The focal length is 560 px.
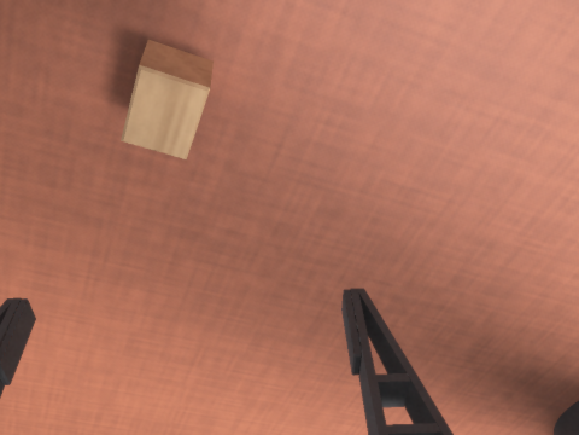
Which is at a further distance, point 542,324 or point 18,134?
point 542,324

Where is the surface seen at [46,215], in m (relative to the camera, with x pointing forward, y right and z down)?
(0.248, -0.109, -0.001)

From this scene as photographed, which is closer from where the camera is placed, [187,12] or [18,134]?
[187,12]

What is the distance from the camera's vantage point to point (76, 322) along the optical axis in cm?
29.3

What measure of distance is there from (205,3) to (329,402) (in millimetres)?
255

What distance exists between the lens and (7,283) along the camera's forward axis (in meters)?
0.273

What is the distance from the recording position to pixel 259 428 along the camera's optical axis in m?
0.368

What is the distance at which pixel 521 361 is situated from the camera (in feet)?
1.106

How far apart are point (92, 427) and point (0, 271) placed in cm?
14.1

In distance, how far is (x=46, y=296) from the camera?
280 mm

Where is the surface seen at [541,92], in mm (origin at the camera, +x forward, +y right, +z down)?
(225, 99, -49)

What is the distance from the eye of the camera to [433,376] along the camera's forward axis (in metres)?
0.342

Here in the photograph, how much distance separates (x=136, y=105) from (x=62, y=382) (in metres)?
0.208

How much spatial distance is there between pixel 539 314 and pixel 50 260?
10.14 inches

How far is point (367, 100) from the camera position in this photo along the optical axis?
0.729 feet

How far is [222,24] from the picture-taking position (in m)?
0.199

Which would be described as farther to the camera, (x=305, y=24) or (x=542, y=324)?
(x=542, y=324)
